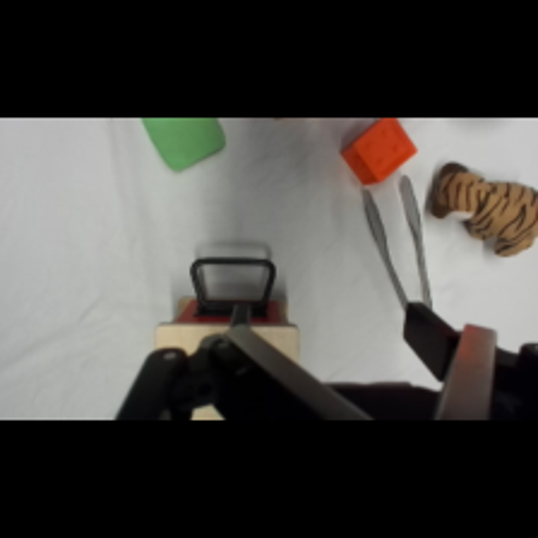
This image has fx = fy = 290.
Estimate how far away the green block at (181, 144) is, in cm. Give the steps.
Actual size ~ 8.0 cm
Endpoints: (154, 144), (224, 144)
Apparent size = 224 - 154 = 70 px
Distance = focal length * actual size / apparent size = 290 * 8.0 / 70 = 33.1 cm
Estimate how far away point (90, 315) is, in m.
0.408
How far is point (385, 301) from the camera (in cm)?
42.9
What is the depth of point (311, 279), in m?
0.416
